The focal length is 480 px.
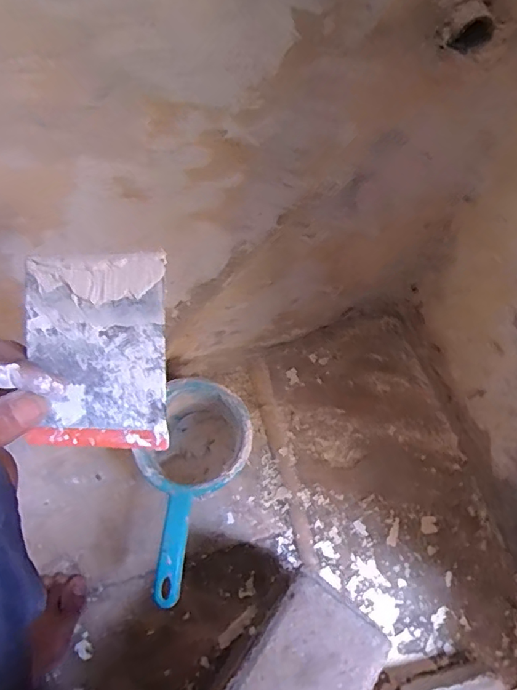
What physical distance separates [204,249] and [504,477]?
0.455m

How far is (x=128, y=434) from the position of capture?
256mm

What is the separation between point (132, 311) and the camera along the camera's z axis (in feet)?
0.833

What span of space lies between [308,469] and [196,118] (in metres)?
0.497

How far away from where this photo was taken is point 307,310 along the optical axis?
689mm

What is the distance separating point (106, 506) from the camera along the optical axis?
68.8cm

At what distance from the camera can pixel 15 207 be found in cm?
38.1

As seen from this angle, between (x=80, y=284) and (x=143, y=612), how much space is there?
541mm

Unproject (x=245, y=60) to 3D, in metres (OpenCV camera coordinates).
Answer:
(-0.008, -0.185, 0.312)

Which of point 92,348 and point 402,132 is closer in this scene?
point 92,348

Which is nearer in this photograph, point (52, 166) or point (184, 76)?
point (184, 76)

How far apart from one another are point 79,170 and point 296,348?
0.456m

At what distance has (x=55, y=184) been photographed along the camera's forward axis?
37.1 centimetres

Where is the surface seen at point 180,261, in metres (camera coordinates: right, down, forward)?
(-0.082, -0.087, 0.501)

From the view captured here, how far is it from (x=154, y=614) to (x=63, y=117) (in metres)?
0.595

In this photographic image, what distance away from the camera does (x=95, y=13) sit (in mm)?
266

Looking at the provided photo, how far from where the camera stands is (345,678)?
0.437m

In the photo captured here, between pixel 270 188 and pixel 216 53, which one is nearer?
pixel 216 53

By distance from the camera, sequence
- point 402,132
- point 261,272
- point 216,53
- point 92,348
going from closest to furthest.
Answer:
point 92,348 → point 216,53 → point 402,132 → point 261,272

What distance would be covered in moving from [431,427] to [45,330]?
58.5 centimetres

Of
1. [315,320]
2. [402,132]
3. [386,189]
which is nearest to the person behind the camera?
[402,132]

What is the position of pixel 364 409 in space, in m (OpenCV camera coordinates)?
(0.158, 0.097, 0.728)

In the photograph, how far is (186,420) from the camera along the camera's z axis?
0.719 metres
